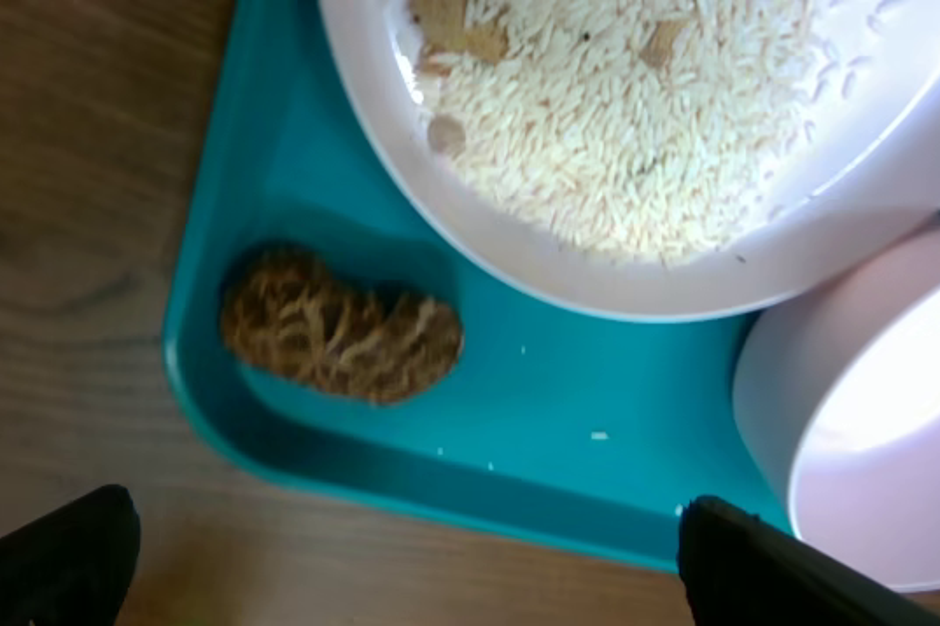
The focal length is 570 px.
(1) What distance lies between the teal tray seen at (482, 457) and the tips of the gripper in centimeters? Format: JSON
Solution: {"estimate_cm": 11.4}
